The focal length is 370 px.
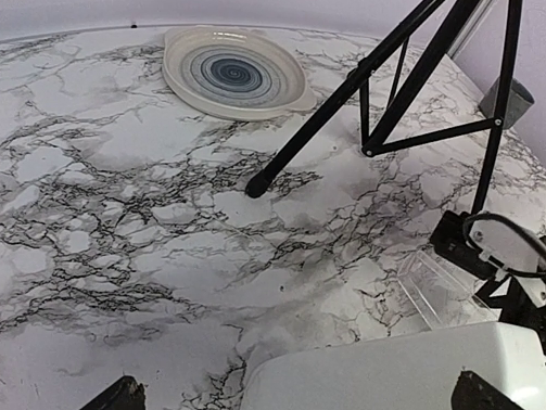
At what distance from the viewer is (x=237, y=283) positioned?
0.983 feet

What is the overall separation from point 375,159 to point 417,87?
0.121 m

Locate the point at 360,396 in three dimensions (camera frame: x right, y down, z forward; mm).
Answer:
(37, 82, 140)

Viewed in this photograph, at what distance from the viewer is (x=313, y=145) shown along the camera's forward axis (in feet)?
1.396

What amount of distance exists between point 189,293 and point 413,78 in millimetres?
296

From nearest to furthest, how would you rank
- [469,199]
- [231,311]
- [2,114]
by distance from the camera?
[231,311]
[2,114]
[469,199]

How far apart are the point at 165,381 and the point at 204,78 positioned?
13.42 inches

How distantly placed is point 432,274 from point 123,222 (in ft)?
1.028

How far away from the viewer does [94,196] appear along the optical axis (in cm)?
30.6

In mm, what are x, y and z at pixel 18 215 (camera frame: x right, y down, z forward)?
(-225, 8, 272)

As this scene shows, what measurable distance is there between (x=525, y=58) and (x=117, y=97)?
0.830 m

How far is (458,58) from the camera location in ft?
2.697

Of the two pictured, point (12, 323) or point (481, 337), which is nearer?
point (481, 337)

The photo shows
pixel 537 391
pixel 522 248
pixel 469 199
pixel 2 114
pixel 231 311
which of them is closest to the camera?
pixel 537 391

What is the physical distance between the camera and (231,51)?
477mm

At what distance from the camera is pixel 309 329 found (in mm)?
293

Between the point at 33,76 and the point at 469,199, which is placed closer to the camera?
the point at 33,76

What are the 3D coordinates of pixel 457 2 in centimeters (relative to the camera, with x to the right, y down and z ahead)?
(13.8, -15.5, 22.4)

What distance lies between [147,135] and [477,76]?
0.809m

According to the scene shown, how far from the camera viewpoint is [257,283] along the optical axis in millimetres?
305

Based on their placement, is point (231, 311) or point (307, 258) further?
point (307, 258)

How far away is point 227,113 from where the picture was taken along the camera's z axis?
0.400 metres

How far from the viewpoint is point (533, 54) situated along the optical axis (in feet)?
2.085
